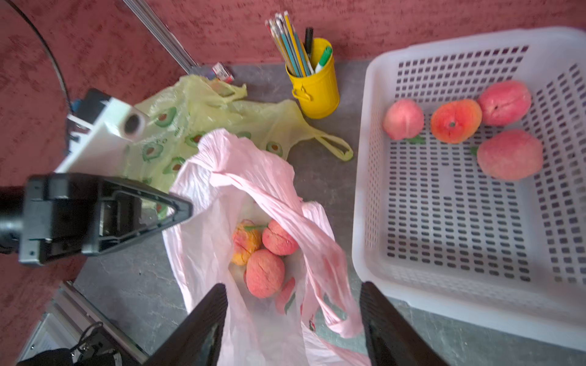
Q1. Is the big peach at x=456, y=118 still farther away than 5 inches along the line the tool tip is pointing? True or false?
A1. true

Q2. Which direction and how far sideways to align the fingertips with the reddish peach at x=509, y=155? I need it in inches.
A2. 11.5 inches right

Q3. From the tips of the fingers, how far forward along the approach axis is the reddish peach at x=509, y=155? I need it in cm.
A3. 19.9 centimetres

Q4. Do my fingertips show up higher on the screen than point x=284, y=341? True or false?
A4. true

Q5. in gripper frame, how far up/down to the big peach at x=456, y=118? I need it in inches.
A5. 1.0 inches up

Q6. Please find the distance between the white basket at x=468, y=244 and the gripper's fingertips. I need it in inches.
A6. 13.2 inches

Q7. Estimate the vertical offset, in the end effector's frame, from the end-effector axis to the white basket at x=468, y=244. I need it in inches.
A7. 5.0 inches down

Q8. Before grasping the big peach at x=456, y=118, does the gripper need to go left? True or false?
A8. false

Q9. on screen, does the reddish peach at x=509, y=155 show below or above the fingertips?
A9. above

